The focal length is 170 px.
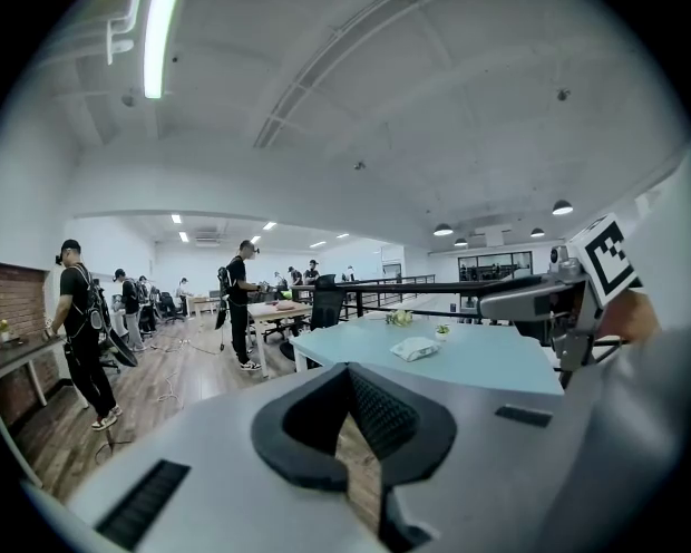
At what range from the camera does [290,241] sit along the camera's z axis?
544.2 cm

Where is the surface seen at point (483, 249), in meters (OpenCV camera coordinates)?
(4.991, -0.997, 5.089)

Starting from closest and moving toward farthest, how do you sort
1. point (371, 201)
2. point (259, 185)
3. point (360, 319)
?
point (360, 319), point (259, 185), point (371, 201)

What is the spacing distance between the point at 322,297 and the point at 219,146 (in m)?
2.82

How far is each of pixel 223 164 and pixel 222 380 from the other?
298.2cm

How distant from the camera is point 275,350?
2478 millimetres

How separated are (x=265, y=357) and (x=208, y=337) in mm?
1913

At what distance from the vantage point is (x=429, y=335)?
856 mm

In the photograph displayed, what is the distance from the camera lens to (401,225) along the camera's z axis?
4932 mm

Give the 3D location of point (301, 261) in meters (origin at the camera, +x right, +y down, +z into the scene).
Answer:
(-1.484, -0.509, 5.549)

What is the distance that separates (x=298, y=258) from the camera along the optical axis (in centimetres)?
549.4

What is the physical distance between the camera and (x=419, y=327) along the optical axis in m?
1.00

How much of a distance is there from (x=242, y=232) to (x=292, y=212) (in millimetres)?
3250

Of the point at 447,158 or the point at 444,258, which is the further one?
the point at 444,258

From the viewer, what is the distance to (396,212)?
4.71 metres

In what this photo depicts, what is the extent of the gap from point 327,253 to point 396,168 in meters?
3.49

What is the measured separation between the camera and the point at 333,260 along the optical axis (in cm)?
573.8

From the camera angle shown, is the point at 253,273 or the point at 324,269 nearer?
the point at 253,273

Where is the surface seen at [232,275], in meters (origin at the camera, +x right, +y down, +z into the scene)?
(-1.417, -0.008, 1.874)

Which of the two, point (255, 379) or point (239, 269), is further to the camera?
point (239, 269)

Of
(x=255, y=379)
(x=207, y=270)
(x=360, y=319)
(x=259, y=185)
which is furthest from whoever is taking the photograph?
(x=207, y=270)

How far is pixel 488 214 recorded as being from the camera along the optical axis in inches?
185.43

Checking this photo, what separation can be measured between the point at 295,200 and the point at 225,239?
375.0cm
